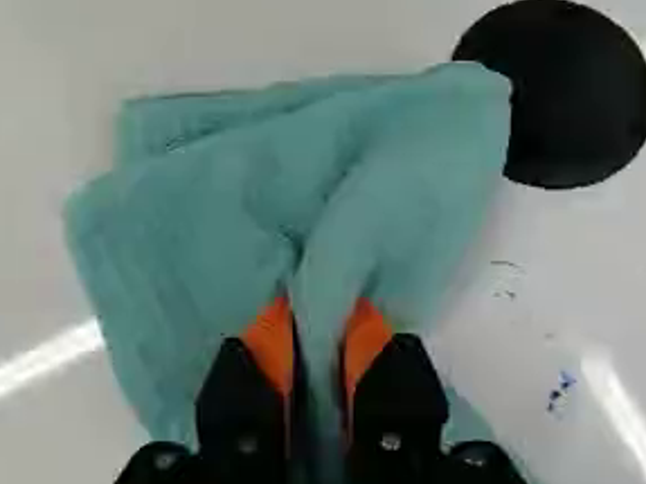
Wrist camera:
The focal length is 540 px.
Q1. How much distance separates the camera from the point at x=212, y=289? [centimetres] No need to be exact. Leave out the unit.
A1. 20

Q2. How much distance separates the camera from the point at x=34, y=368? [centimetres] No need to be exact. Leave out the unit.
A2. 21

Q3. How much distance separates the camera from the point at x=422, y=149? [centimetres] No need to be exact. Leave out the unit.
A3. 19

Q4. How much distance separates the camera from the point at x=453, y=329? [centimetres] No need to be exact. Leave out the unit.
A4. 21

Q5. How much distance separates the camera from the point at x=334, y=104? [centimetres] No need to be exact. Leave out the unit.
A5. 20

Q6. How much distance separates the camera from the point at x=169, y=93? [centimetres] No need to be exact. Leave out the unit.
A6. 23

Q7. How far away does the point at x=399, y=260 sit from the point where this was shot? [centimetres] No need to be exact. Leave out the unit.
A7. 18

